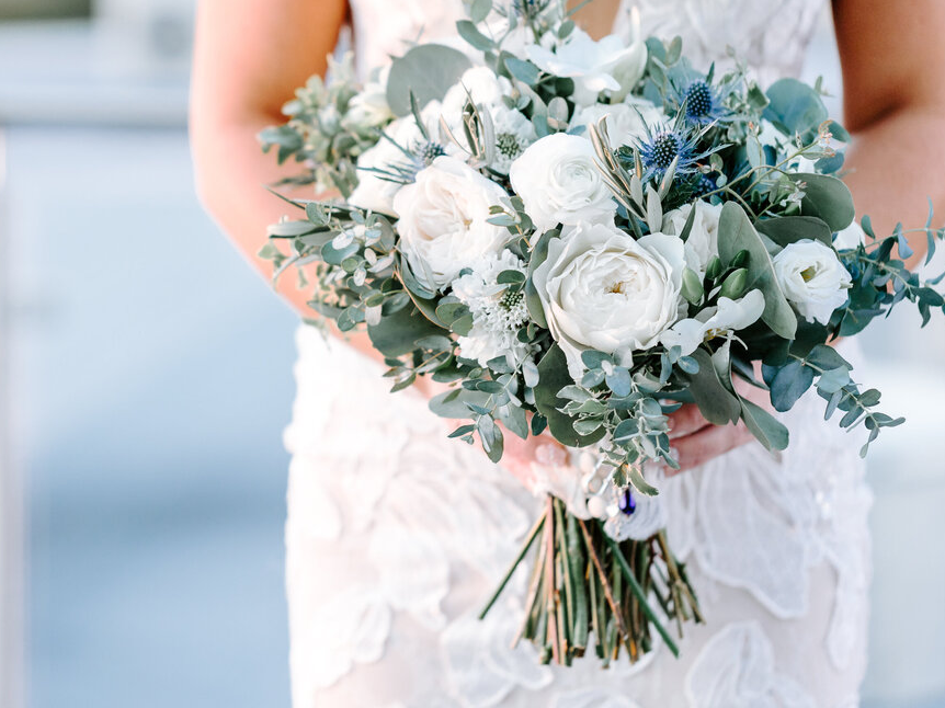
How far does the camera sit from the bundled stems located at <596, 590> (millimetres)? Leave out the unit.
1170
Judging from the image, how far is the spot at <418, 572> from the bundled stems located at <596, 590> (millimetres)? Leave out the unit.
149
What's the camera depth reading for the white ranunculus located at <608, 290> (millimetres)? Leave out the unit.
959
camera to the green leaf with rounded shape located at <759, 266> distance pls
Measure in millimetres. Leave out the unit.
954
